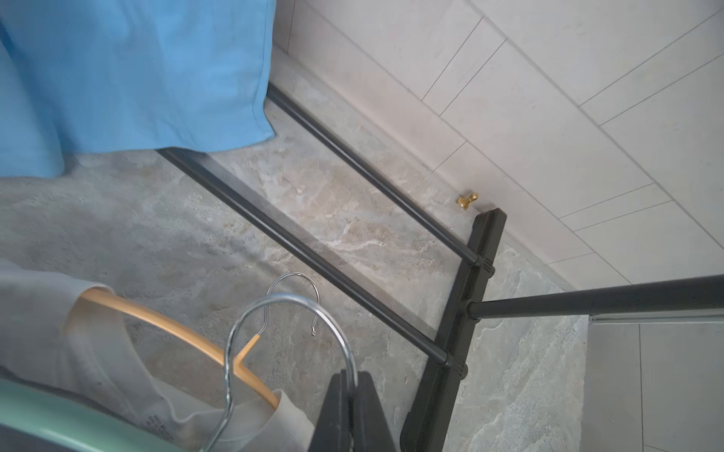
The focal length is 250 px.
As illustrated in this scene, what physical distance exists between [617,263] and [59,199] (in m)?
0.81

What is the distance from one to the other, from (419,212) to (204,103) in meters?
0.34

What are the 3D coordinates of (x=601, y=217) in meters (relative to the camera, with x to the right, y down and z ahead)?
(0.398, -0.033, 0.403)

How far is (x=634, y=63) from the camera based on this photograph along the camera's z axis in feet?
0.86

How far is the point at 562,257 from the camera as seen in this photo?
50.0cm

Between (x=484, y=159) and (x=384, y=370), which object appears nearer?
(x=384, y=370)

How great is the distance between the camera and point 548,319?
472 mm

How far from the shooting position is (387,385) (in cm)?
33.5

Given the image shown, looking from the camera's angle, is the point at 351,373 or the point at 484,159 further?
the point at 484,159

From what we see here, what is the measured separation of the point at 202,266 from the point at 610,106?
20.01 inches

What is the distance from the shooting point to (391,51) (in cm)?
34.8

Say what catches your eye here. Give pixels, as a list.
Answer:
- mint green hanger (39, 410)
- wooden hanger (168, 325)

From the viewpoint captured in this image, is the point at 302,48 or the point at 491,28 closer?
the point at 491,28

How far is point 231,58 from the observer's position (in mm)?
307

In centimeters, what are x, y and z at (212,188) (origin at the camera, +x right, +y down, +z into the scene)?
(-16.6, -5.7, 30.4)

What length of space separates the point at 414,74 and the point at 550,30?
152mm

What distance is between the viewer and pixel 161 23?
267mm

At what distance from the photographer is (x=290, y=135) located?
0.39 m
